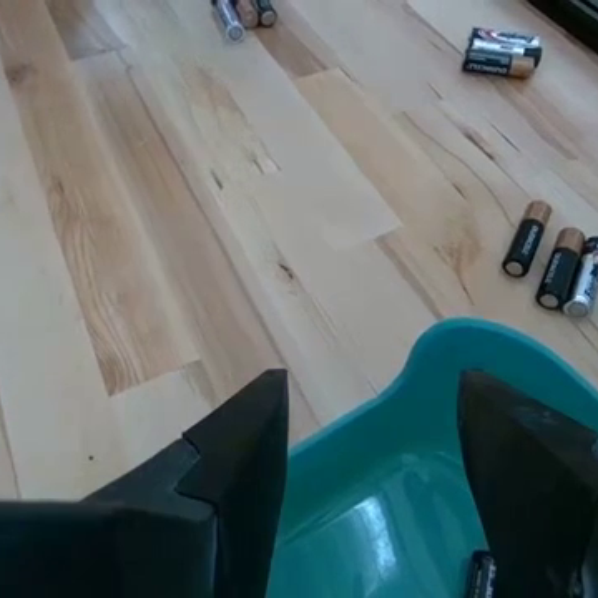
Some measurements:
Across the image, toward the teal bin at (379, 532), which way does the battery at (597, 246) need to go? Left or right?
left

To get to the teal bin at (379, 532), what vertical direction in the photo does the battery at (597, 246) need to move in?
down

